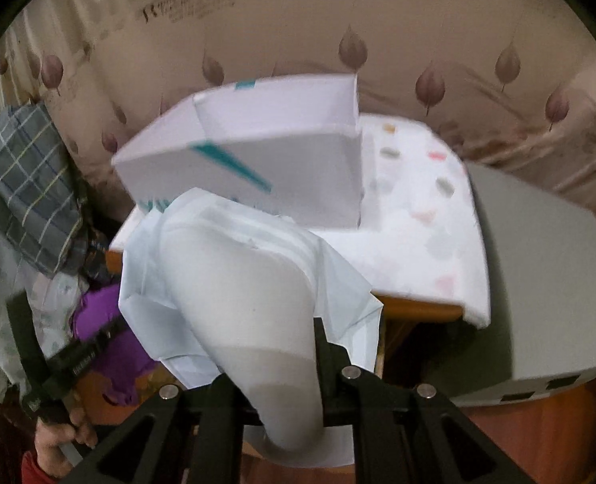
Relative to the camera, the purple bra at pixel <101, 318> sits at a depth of 23 cm.
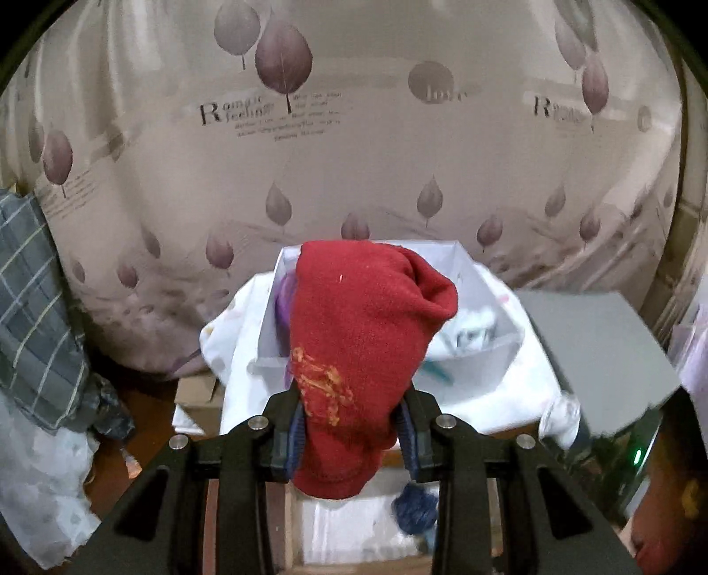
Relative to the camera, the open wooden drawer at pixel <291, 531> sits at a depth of 30 cm.
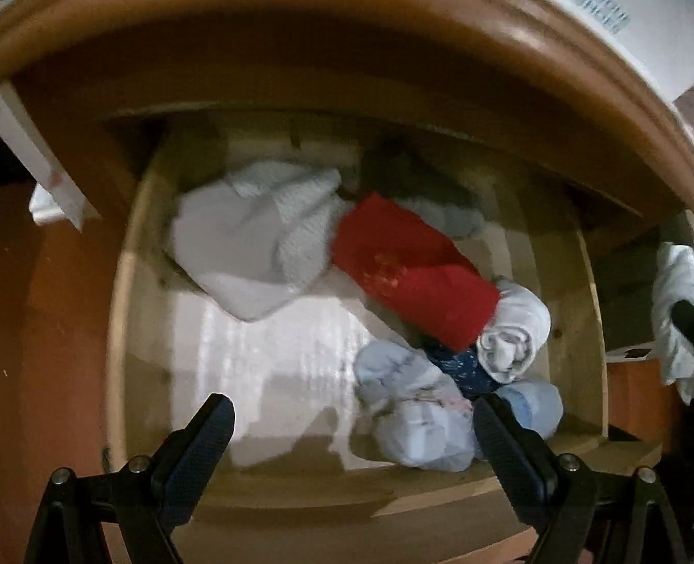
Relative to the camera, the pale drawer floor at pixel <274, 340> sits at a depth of 21 cm.
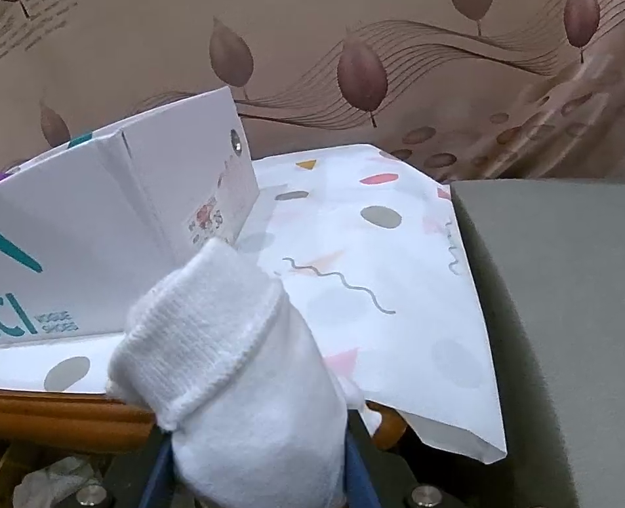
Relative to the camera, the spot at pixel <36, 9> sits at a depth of 38 cm.
